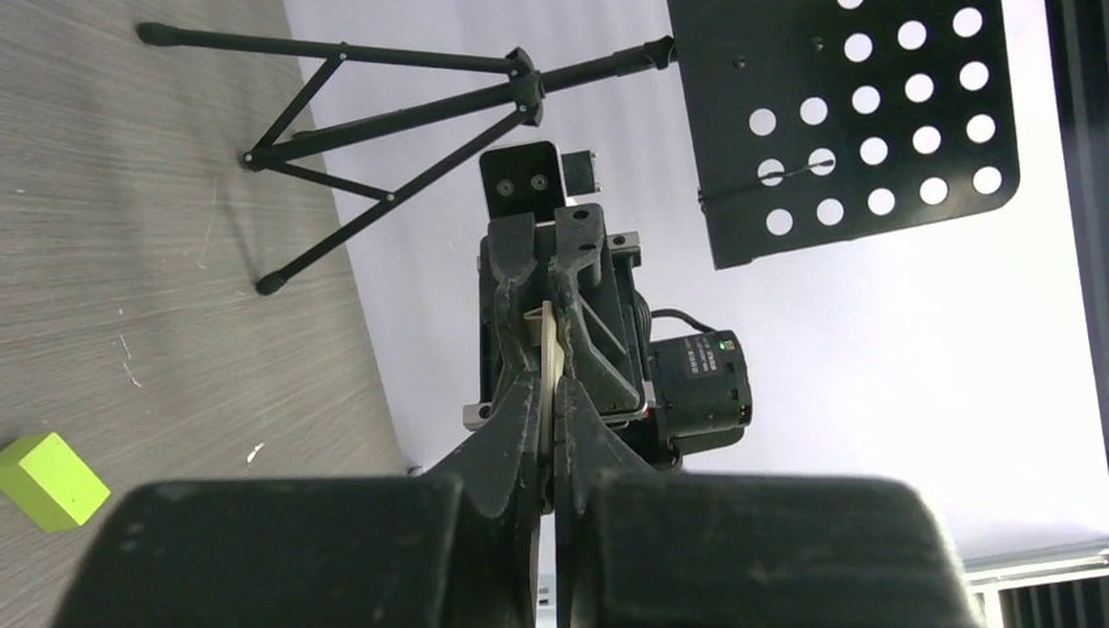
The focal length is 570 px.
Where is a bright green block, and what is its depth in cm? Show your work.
Pixel: (51, 484)
Edges: (11, 445), (86, 519)
Size in the image = sqrt((86 - 11)^2 + (519 - 445)^2) = 105 px
Real size ≈ 5.5 cm
Depth = focal length * real size / size in the image = 570 * 5.5 / 105 = 29.9 cm
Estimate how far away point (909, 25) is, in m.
0.448
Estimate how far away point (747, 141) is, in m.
0.469
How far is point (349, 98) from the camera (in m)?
0.754
